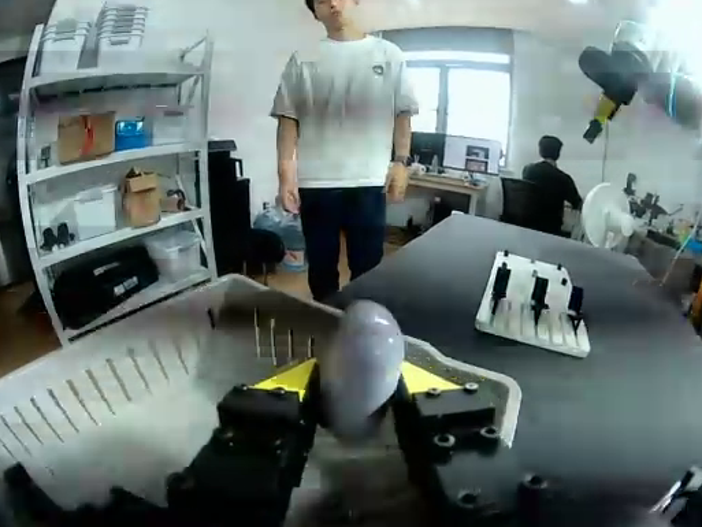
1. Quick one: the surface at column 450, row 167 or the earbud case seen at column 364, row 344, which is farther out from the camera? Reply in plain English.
The more distant is the surface at column 450, row 167.
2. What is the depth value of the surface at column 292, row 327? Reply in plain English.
The camera is 21.6 centimetres from the surface at column 292, row 327.
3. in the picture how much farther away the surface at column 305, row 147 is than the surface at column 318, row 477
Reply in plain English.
By about 80.9 centimetres.
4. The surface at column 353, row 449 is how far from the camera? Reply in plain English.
17.0 centimetres, roughly.
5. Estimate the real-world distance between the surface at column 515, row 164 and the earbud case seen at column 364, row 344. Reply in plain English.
Around 315.3 centimetres, point to point.
